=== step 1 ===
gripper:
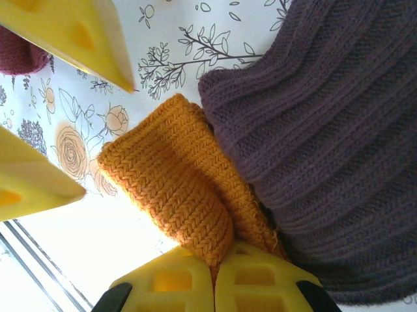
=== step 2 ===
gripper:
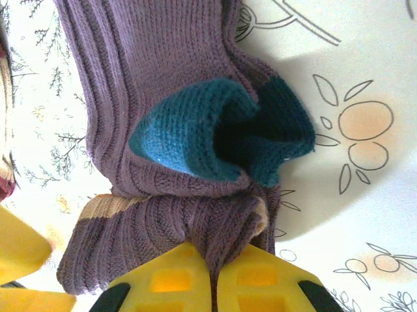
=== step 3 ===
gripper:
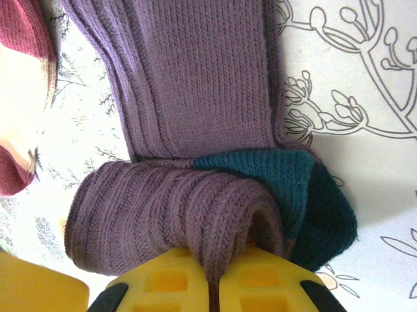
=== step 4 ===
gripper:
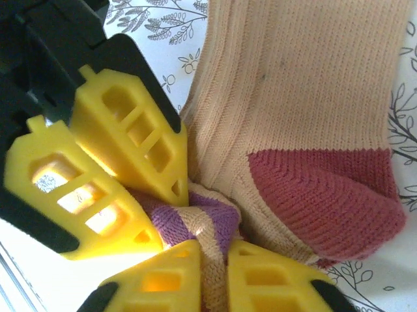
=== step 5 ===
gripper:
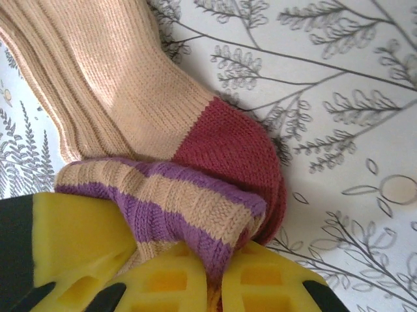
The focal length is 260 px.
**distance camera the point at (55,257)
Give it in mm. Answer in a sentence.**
The point at (55,257) sits 74 mm from the camera.

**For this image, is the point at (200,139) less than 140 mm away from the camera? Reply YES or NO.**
YES

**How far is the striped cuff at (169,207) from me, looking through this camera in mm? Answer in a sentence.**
The z-distance from the camera to the striped cuff at (169,207) is 83 mm.

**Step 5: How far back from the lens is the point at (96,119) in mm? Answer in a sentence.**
Judging by eye, the point at (96,119) is 116 mm from the camera.

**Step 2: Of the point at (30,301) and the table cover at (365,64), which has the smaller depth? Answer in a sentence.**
Of the point at (30,301) and the table cover at (365,64), the shallower in depth is the table cover at (365,64).

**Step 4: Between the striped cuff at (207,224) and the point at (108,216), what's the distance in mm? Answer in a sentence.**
The distance of the striped cuff at (207,224) from the point at (108,216) is about 33 mm.

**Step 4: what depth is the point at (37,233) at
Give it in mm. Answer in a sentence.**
Judging by eye, the point at (37,233) is 65 mm from the camera.

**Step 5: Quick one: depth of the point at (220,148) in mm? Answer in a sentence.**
The image puts the point at (220,148) at a depth of 86 mm.

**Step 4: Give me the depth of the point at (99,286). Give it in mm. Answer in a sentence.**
The camera's distance to the point at (99,286) comes out to 62 mm.

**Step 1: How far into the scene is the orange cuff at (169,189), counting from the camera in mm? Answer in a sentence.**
Judging by eye, the orange cuff at (169,189) is 77 mm from the camera.

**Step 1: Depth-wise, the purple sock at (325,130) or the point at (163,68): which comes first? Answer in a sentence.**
Between the purple sock at (325,130) and the point at (163,68), the one closer to the camera is the purple sock at (325,130).

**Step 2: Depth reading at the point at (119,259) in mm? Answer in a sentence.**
The range from the camera to the point at (119,259) is 102 mm.

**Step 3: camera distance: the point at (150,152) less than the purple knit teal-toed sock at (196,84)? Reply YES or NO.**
NO

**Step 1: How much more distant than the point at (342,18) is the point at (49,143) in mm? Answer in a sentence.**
The point at (49,143) is more remote from the camera than the point at (342,18) by 121 mm.

